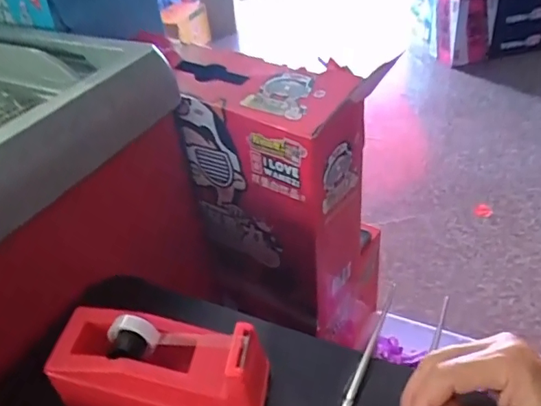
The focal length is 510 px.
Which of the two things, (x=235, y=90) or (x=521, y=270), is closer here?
(x=235, y=90)

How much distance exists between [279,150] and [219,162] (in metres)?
0.11

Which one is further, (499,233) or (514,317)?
(499,233)

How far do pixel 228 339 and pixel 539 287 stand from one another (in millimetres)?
1445

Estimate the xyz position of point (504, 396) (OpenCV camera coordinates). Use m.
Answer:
(0.142, 0.118, 0.310)

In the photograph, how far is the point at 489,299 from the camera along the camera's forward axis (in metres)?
1.48

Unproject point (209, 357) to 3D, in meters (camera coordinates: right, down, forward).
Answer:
(-0.043, 0.108, 0.357)

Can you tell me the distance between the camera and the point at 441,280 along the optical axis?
1573 mm

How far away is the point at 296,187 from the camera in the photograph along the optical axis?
1.759ft

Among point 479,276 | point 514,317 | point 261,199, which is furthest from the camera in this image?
point 479,276

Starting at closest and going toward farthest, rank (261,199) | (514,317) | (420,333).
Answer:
(261,199)
(420,333)
(514,317)

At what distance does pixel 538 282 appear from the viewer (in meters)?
1.55

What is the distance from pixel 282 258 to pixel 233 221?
0.263ft

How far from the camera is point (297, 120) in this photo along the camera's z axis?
0.51m

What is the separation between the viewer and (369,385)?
39.3 cm

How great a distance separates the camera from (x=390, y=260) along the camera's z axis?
63.70 inches

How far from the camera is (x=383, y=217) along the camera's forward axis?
2026mm

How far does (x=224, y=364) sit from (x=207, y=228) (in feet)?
1.19

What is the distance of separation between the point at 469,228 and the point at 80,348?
5.345ft

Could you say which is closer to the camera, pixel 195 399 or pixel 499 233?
pixel 195 399

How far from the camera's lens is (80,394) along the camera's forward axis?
1.224 ft

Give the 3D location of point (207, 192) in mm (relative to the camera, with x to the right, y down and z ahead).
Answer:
(-81, -14, 655)

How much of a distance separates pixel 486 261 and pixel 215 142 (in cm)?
132.4
